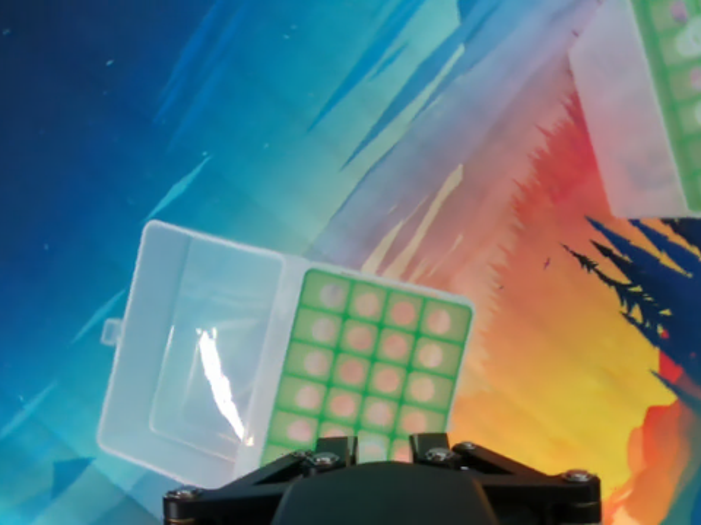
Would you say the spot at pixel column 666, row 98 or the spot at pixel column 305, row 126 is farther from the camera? The spot at pixel column 305, row 126.
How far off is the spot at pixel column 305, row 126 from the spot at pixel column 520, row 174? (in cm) ~14.9 cm.
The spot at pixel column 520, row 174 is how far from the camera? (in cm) ~44.2 cm.
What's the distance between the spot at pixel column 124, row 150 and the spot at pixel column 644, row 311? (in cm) ~37.0 cm.
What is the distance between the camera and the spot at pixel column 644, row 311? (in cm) ~43.7 cm.
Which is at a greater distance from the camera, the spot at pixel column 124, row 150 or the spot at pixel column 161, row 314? The spot at pixel column 124, row 150.
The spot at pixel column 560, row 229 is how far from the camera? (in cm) ~44.1 cm.
